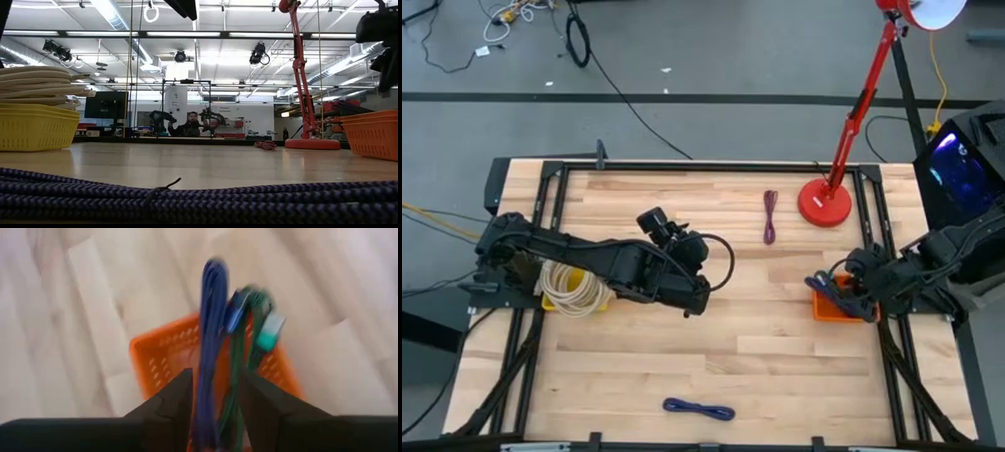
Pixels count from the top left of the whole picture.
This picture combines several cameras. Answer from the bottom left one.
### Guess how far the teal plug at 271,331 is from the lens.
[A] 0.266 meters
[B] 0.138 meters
B

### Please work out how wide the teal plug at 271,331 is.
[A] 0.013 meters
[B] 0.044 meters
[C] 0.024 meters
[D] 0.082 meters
A

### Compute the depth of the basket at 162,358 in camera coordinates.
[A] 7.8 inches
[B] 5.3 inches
A

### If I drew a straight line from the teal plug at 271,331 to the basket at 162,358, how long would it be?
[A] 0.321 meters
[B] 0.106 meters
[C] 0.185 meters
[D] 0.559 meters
B

